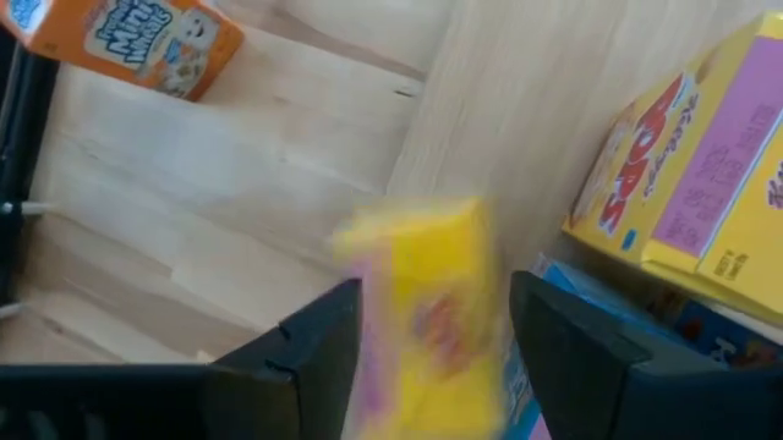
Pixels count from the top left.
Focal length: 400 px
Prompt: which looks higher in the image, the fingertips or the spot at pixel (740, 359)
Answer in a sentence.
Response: The fingertips are higher in the image.

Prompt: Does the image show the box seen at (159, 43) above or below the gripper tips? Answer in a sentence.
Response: In the image, the box seen at (159, 43) is above the gripper tips.

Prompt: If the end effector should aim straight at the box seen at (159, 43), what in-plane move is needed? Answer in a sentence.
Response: The move is 0.169 m to the left and 0.074 m up.

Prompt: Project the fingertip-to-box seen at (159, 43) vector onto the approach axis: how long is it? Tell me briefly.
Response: Looks like 0.189 m.

